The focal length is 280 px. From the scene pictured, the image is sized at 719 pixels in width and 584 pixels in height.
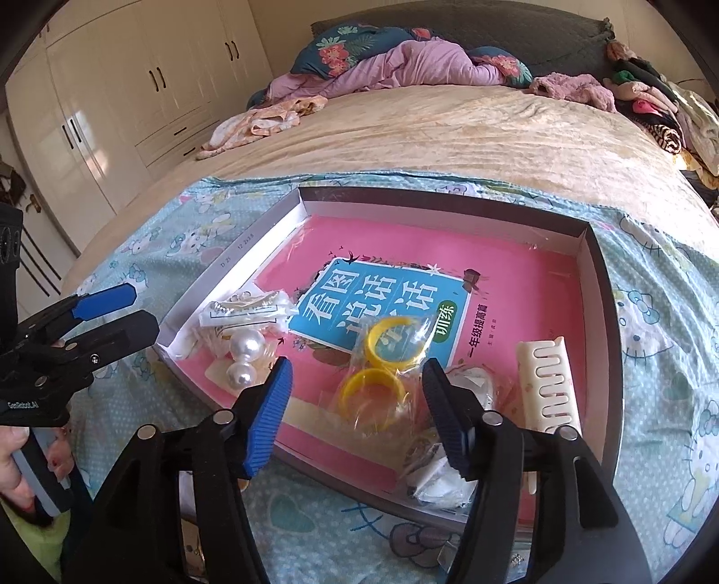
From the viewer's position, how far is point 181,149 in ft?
5.418

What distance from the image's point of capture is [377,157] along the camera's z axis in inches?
15.68

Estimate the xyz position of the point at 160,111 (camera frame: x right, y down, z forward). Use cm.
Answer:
(-149.8, -139.7, 133.3)

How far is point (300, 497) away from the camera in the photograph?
0.118 meters

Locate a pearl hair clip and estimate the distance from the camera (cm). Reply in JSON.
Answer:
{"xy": [245, 355], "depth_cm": 15.5}

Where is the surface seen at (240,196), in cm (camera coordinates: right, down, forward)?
(-19.4, -16.5, 40.9)

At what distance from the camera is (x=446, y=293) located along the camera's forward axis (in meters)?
0.191

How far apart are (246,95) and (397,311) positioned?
9.212 ft

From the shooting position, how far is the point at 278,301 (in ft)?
0.639

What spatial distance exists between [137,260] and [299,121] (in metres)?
0.694

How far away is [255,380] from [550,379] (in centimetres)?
15.5

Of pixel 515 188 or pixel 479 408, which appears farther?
pixel 515 188

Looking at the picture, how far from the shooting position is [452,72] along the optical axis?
883 mm

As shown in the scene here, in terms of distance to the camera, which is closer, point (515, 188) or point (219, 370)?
point (219, 370)

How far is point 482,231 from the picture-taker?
0.732 ft

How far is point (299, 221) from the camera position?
0.994 ft

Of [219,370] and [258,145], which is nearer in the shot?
[219,370]

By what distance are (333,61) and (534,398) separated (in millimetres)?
1399

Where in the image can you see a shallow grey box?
(605, 288)
